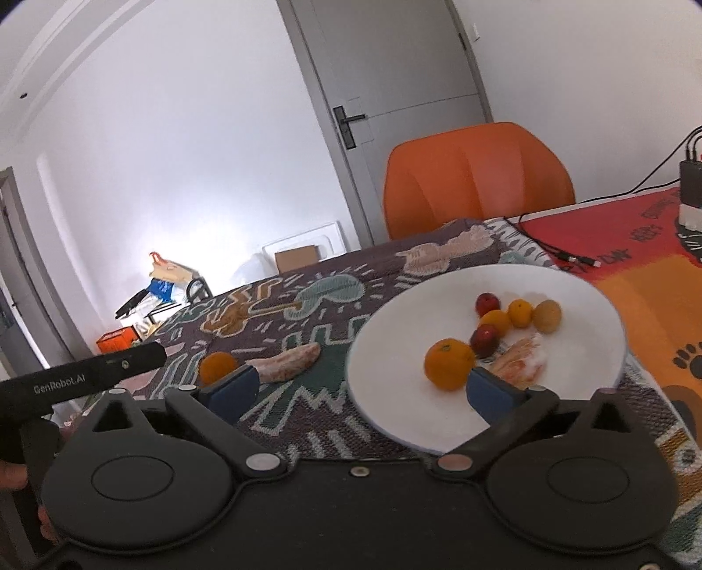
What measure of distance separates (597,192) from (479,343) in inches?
38.30

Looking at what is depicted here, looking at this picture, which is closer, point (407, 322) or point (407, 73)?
point (407, 322)

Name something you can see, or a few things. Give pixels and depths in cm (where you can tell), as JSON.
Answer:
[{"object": "red-orange mat", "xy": [650, 280]}, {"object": "white plate", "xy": [584, 307], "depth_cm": 21.0}, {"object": "peeled segment", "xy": [522, 361], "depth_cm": 19.6}]

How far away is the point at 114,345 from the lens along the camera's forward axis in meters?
1.985

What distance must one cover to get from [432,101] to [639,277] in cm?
152.3

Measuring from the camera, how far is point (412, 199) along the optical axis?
2.375 feet

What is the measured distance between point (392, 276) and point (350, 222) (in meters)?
1.368

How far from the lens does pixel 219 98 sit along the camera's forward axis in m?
1.440

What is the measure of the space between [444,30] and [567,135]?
0.944 m

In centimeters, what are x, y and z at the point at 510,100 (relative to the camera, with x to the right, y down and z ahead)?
(67.5, -85.6, 118.5)

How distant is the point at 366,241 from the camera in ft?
5.847

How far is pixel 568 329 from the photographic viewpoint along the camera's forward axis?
0.214 m

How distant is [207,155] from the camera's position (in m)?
1.580

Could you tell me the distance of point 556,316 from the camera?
0.733 feet

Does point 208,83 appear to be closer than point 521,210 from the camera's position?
No

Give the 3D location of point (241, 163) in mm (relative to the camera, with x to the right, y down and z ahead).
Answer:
(-648, -687, 1604)

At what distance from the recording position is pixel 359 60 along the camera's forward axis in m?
1.359

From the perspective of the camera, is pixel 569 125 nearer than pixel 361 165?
Yes
